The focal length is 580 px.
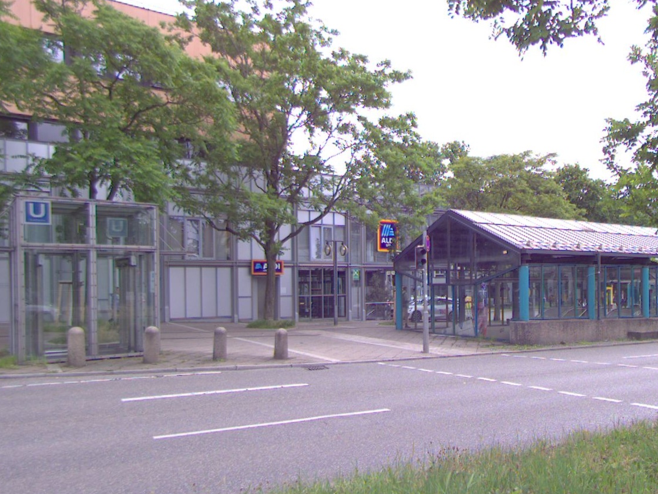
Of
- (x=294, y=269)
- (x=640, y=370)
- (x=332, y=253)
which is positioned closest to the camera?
(x=640, y=370)

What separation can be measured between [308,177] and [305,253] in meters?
5.37

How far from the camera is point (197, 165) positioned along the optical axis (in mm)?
25557

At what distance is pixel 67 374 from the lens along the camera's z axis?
12012 mm

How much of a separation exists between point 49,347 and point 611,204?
14.7 meters

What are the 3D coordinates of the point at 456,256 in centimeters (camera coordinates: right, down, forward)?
(464, 31, 2075)

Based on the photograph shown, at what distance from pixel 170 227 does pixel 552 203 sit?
19957mm

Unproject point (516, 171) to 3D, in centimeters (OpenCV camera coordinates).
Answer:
(1007, -393, 3038)

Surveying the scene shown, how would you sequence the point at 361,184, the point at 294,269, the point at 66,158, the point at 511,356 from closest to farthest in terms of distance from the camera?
the point at 511,356 → the point at 66,158 → the point at 361,184 → the point at 294,269

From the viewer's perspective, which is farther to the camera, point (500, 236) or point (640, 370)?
point (500, 236)

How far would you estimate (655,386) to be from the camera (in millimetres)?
8519

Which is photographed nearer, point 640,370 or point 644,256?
point 644,256

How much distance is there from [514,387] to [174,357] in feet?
26.5

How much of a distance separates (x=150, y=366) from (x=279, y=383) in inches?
155

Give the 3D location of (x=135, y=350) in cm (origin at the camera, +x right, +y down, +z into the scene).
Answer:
(-446, 236, 1422)

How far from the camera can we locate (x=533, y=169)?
32527 mm

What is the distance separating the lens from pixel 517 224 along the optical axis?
2059 centimetres

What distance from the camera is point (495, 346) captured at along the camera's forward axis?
16261mm

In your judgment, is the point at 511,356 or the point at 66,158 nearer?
the point at 511,356

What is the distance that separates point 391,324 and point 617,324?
29.5 ft

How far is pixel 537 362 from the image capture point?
12342 millimetres

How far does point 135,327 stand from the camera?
15.1m

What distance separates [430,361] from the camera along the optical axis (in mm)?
13194
